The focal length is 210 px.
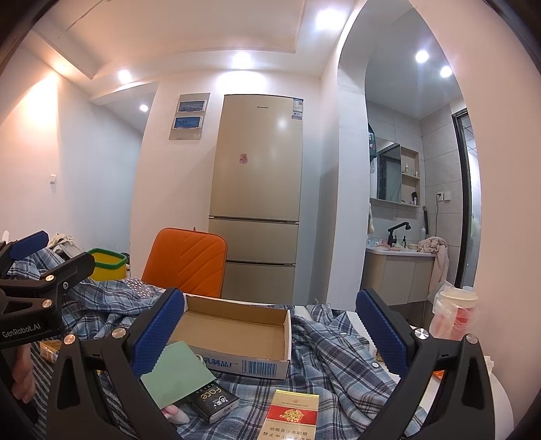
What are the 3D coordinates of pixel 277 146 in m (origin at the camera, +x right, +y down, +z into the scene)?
(0.043, -0.486, 1.175)

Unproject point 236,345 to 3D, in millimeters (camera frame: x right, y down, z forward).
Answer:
(-62, 212, 331)

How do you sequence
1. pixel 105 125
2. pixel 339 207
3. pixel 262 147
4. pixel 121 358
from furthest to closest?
pixel 105 125 → pixel 339 207 → pixel 262 147 → pixel 121 358

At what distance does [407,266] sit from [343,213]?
0.67 m

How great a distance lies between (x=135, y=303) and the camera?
0.39 metres

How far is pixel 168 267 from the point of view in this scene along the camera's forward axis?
0.67 metres

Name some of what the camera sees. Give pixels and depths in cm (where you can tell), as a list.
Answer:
- cigarette pack (292, 414)
- empty cardboard box (236, 333): 37.1 cm

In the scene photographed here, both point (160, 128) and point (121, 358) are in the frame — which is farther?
point (160, 128)

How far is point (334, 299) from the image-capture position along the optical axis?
129.3 centimetres

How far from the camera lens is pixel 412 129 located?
1734 mm

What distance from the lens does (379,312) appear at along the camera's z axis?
80 millimetres

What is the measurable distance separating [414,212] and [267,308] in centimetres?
199.9

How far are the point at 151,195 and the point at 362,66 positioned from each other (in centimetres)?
208.8

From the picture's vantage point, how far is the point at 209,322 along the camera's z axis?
400 millimetres

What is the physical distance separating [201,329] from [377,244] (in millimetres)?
1565

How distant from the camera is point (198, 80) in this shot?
1.62m

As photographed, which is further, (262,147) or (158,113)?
(158,113)

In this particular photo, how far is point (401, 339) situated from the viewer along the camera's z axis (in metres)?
0.06
